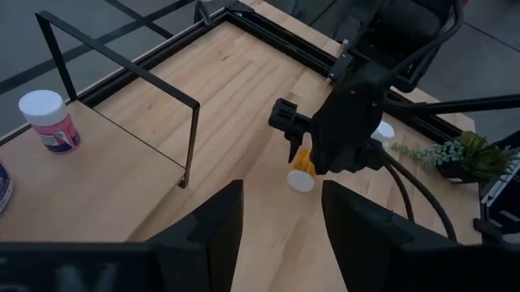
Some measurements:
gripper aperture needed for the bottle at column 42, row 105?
Maybe 38 millimetres.
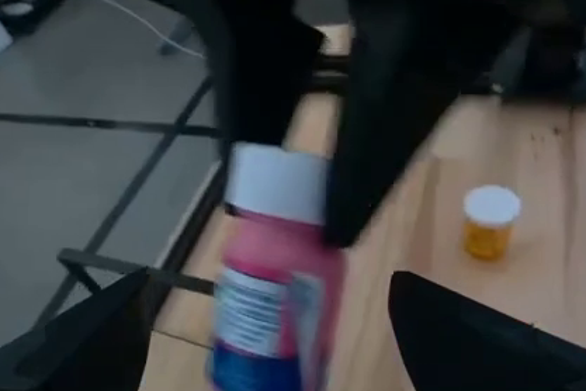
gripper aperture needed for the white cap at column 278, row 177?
Maybe 17 millimetres.
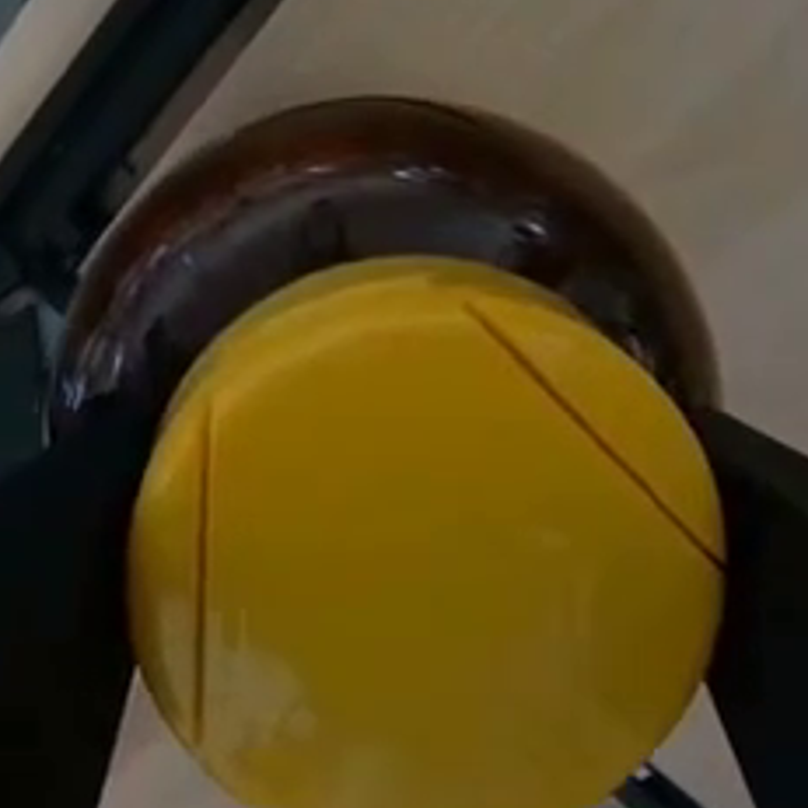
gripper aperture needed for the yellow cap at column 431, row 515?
Maybe 45 millimetres.
